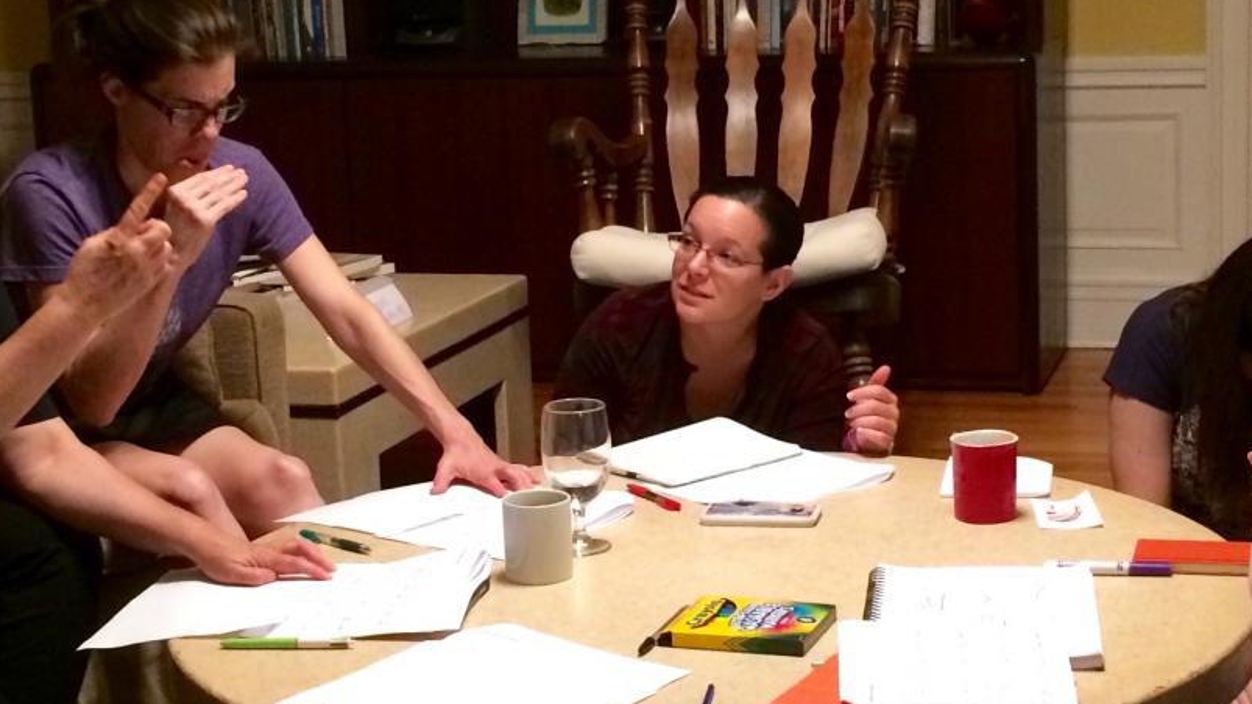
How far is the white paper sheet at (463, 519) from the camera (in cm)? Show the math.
Edges: (293, 517), (615, 523)
Physical size: about 33.0 cm
Size in the image = sqrt((615 - 293)^2 + (523 - 517)^2) = 322 px
Focal length: about 1920 px
Depth = focal length * physical size / size in the image = 1920 * 33.0 / 322 = 196.8 cm
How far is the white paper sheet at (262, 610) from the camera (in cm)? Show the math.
Edges: (112, 618), (480, 589)
Physical size: about 32.6 cm
Size in the image = sqrt((480 - 112)^2 + (618 - 589)^2) = 369 px
Depth = focal length * physical size / size in the image = 1920 * 32.6 / 369 = 169.6 cm
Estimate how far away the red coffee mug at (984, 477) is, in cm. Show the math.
Edges: (983, 430), (983, 524)
Physical size: about 9.3 cm
Size in the image = 524 - 430 = 94 px
Depth = focal length * physical size / size in the image = 1920 * 9.3 / 94 = 190.0 cm
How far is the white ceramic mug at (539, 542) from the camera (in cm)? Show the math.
Edges: (540, 487), (540, 586)
Physical size: about 9.0 cm
Size in the image = 586 - 487 = 99 px
Depth = focal length * physical size / size in the image = 1920 * 9.0 / 99 = 174.5 cm
